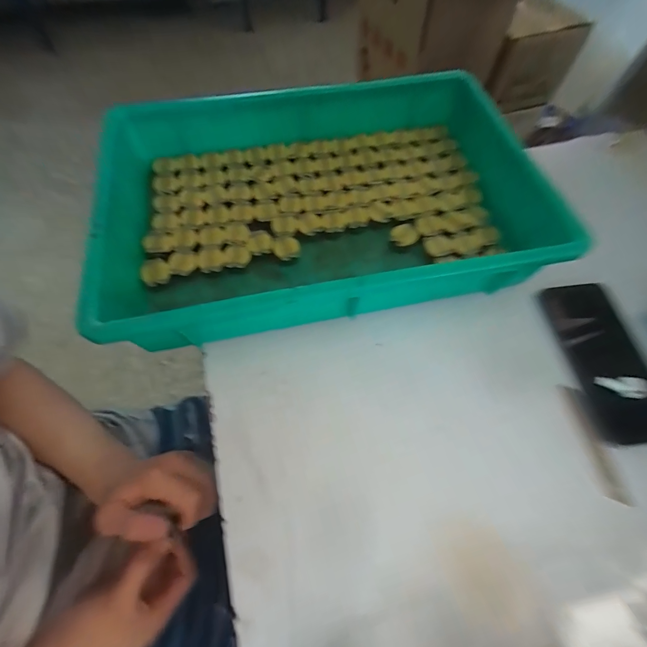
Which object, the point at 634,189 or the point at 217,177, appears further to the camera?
the point at 634,189

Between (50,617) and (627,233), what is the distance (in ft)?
2.693

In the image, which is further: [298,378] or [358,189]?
[358,189]

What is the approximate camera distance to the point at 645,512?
250 millimetres

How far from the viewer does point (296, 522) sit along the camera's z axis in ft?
0.853

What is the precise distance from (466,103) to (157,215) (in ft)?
1.325

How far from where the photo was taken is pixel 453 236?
1.143 ft

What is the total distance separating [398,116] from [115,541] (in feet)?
1.928

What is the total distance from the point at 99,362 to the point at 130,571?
1.008m

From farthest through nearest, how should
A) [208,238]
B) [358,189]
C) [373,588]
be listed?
[358,189]
[208,238]
[373,588]

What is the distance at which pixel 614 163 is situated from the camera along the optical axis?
1.439 ft

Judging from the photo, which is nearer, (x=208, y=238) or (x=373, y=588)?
(x=373, y=588)

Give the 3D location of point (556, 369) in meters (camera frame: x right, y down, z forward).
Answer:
(0.223, 0.044, 0.303)

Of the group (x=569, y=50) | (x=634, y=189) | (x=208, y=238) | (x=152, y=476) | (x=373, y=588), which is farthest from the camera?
(x=569, y=50)

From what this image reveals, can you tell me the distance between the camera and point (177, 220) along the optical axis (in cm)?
35.0

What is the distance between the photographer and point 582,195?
1.549ft

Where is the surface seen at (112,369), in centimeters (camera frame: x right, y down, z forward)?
(-71.8, 15.5, 107.6)

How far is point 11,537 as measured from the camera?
10.53 inches

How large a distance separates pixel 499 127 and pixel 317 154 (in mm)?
248

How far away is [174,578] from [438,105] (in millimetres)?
618

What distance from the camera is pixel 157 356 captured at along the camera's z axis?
1.082m

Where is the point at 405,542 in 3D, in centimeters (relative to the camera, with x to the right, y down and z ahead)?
(6.5, 17.4, 25.2)

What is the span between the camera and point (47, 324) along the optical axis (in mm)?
1104
